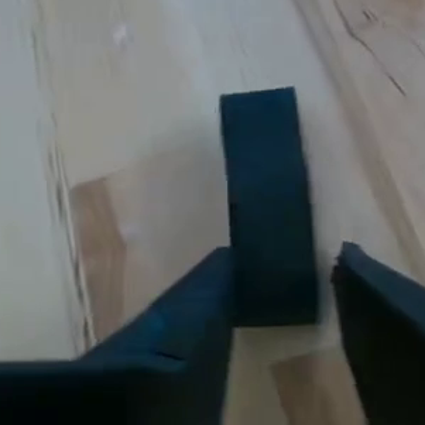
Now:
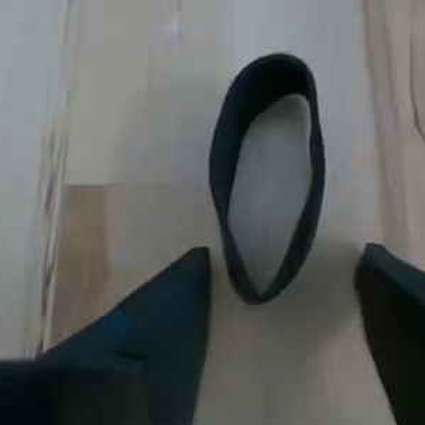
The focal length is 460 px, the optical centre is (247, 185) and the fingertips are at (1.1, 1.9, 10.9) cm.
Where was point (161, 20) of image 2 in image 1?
[110, 29]
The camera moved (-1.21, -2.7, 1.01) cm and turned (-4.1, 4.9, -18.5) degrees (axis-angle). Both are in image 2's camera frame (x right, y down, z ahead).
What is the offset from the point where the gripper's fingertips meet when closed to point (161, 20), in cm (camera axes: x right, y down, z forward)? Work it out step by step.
In image 1: (110, 29)
Lens distortion: small
Without the rotation = (110, 29) rotated by (4.1, -4.9, 18.5) degrees = (128, -57)
Parallax in y = -57 - 20 = -77 px
Pixels from centre = -57 - 185 = -242 px
Depth = (focal length × move down - pixels from centre × move ahead) / parallax = (460 × (-2.7) - (-242) × 1.01) / (-77) = (-1242 - (-244.42)) / (-77) = -997.58 / (-77) = 13.0 cm
Right of the camera = (x - centre x) × depth / focal length = (161 - 247) × 13.0 / 460 = -2.4 cm
Down from the camera = (y - centre y) × depth / focal length = (20 - 185) × 13.0 / 460 = -4.7 cm
From the fingertips = (right, down, depth) - fingertips = (-2.4, -4.7, 13.0) - (1.1, 1.9, 10.9) = (-3.5, -6.6, 2.1) cm
Would the fingertips close on that exact spot? no
